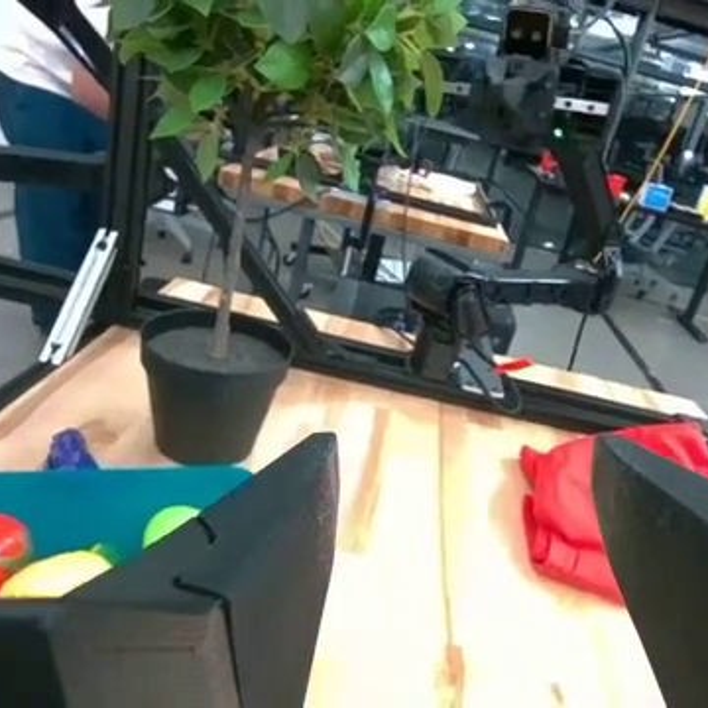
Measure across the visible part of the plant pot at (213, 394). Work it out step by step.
Real size: about 9.6 cm
Edges: (148, 388), (276, 388)
Apparent size = 276 - 148 = 128 px
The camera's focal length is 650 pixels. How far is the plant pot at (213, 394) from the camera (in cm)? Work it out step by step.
Distance = focal length * real size / apparent size = 650 * 9.6 / 128 = 48.8 cm
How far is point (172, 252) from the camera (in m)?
3.018
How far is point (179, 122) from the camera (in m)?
0.382
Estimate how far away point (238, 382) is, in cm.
47.6
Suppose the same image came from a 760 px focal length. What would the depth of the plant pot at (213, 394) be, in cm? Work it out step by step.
Distance = focal length * real size / apparent size = 760 * 9.6 / 128 = 57.0 cm
